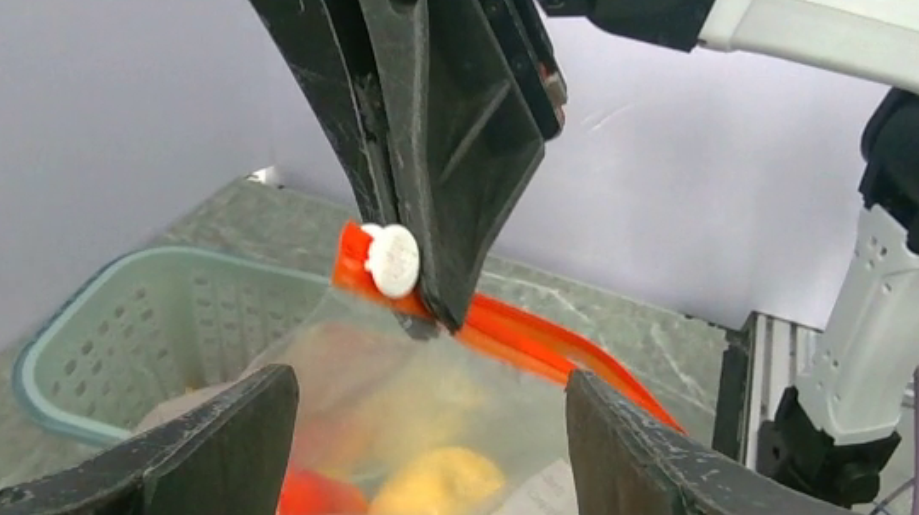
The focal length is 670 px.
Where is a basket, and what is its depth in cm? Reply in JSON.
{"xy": [172, 322], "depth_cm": 59.3}
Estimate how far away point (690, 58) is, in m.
0.701
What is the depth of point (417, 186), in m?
0.154
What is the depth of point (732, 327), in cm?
87.5
